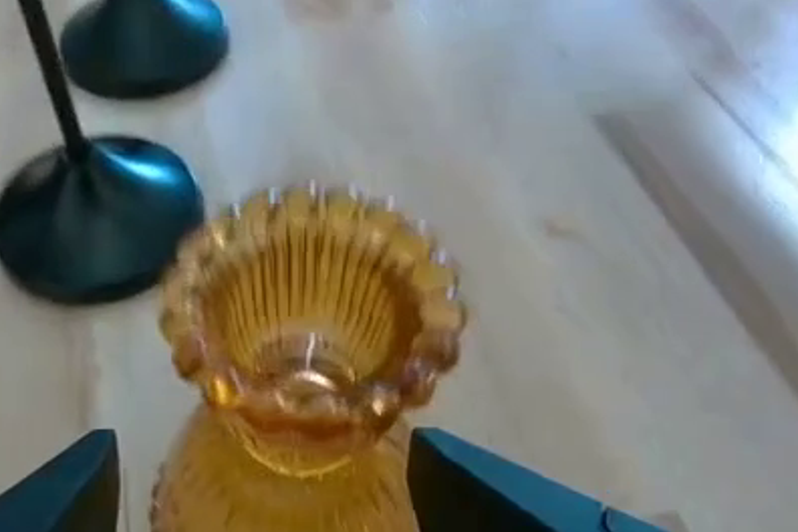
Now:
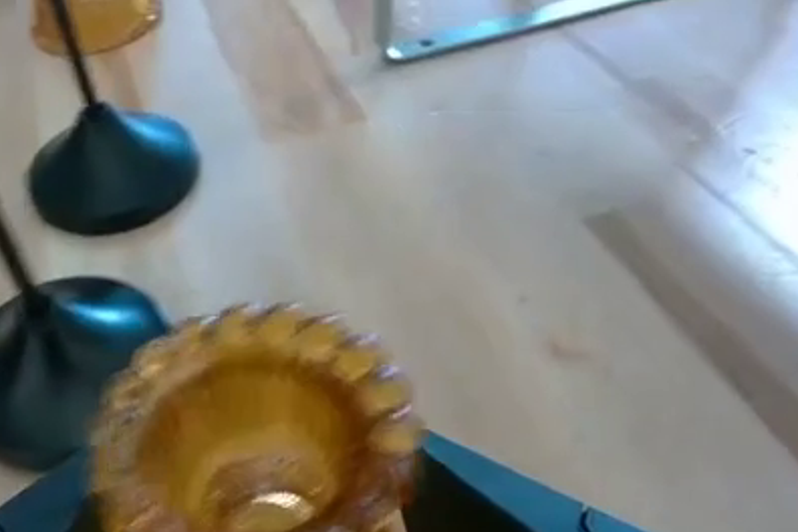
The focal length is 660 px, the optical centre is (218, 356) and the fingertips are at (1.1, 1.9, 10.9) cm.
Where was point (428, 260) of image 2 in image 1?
[442, 142]
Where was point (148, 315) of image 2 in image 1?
[180, 174]
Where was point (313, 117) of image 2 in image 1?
[341, 3]
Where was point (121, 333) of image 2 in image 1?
[156, 188]
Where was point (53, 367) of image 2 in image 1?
[86, 213]
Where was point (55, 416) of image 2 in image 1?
[87, 255]
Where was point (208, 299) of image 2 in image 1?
[234, 162]
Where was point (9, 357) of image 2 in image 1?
[45, 202]
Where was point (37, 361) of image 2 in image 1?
[72, 207]
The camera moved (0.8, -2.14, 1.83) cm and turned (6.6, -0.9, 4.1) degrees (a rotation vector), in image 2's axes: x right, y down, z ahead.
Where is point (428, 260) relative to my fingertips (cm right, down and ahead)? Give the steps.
In image 1: (442, 142)
Lens distortion: small
Without the rotation = (442, 142) rotated by (-6.6, 0.9, -4.1) degrees = (434, 207)
Parallax in y = 207 − 260 = -53 px
Pixels from centre = 207 − 356 = -149 px
Depth = (focal length × move down − pixels from centre × move ahead) ÷ parallax = (660 × (-2.14) − (-149) × 1.83) ÷ (-53) = (-1412.4 − (-272.67)) ÷ (-53) = -1139.73 ÷ (-53) = 21.5 cm
Right of the camera = (x − centre x) × depth ÷ focal length = (428 − 218) × 21.5 ÷ 660 = 6.8 cm
Down from the camera = (y − centre y) × depth ÷ focal length = (260 − 356) × 21.5 ÷ 660 = -3.1 cm
Offset = (right, down, depth) − fingertips = (6.8, -3.1, 21.5) − (1.1, 1.9, 10.9) = (5.7, -5.0, 10.6) cm
Between the fingers? no
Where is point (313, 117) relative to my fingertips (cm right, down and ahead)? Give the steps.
In image 1: (341, 3)
Lens distortion: small, but there's too little parallax to triangulate reliably
Depth by eye ≈ 27.2 cm
Right of the camera = (x − centre x) × depth ÷ focal length = (313 − 218) × 27.2 ÷ 660 = 3.9 cm
Down from the camera = (y − centre y) × depth ÷ focal length = (117 − 356) × 27.2 ÷ 660 = -9.8 cm
Offset = (right, down, depth) − fingertips = (3.9, -9.8, 27.2) − (1.1, 1.9, 10.9) = (2.8, -11.7, 16.3) cm
Between the fingers? no
